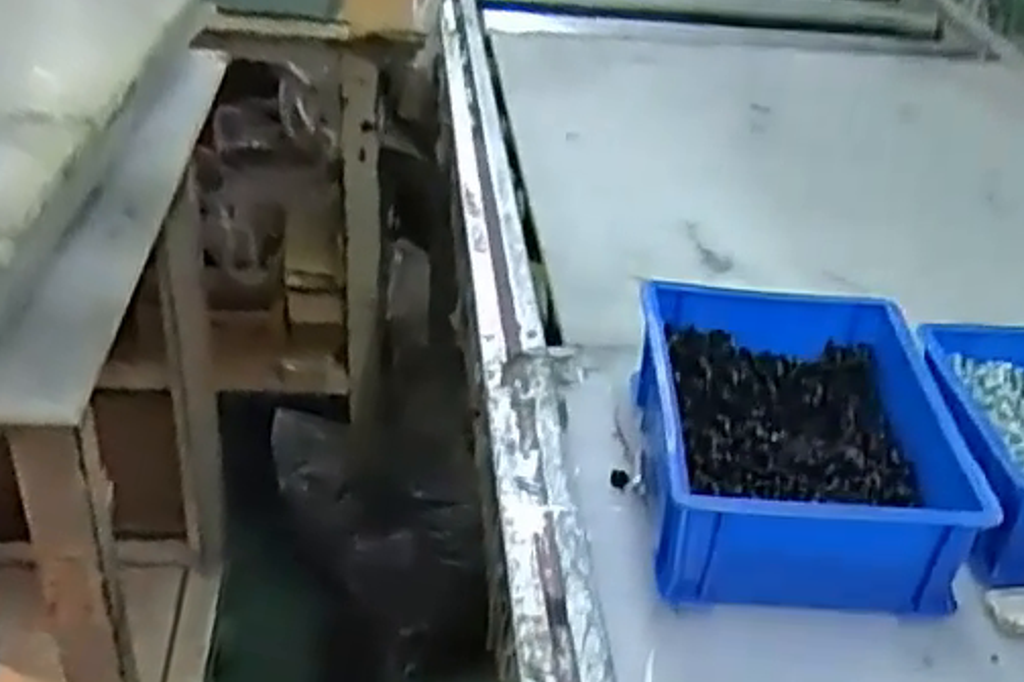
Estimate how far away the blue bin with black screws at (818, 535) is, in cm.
58.4
